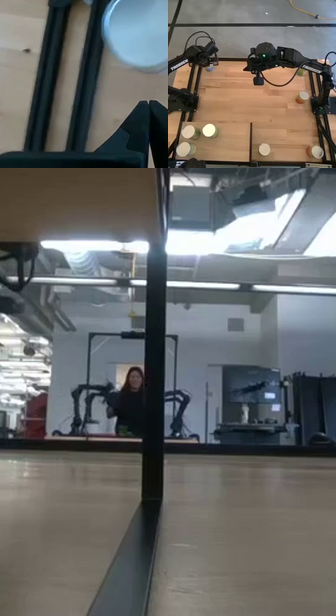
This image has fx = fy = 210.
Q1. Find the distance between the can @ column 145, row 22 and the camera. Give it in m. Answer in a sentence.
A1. The can @ column 145, row 22 has a depth from the camera of 0.160 m.

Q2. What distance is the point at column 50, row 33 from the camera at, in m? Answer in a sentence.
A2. From the lens, the point at column 50, row 33 is about 0.275 m away.

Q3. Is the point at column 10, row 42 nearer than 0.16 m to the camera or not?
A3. no

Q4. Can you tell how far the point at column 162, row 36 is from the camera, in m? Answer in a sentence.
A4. Looking through the camera, the point at column 162, row 36 is about 0.156 m away.

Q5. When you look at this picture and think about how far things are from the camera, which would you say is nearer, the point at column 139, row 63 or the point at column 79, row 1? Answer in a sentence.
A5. In the depth comparison of the point at column 139, row 63 and the point at column 79, row 1, the closer one is the point at column 139, row 63.

